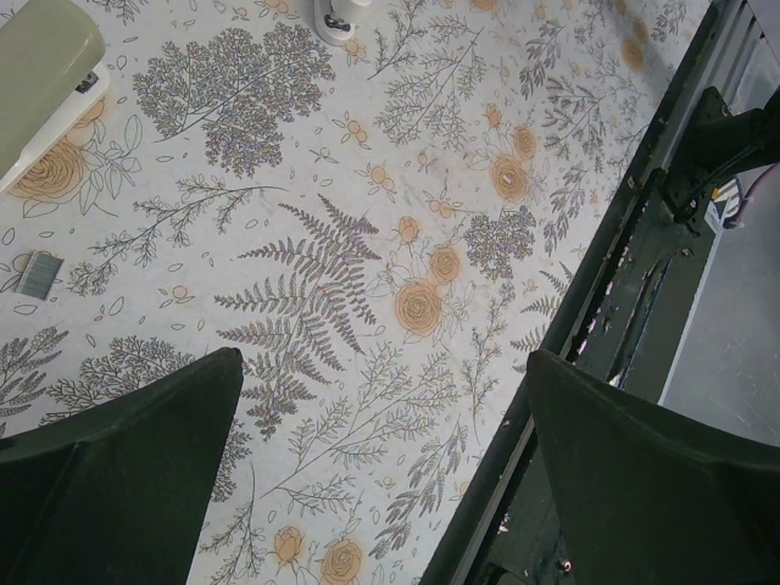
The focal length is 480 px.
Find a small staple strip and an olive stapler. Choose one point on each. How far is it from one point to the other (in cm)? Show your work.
Small staple strip: at (39, 274), depth ≈ 23.4 cm
Olive stapler: at (43, 62), depth ≈ 20.1 cm
Gap in the image plane ≈ 9.3 cm
Depth gap = 23.4 - 20.1 = 3.3 cm
Total distance = √(gap in the image plane² + depth gap²) = √(9.3² + 3.3²) = 9.9 cm
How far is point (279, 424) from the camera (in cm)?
28.6
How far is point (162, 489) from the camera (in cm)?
10.0
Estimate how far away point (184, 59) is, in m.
0.279
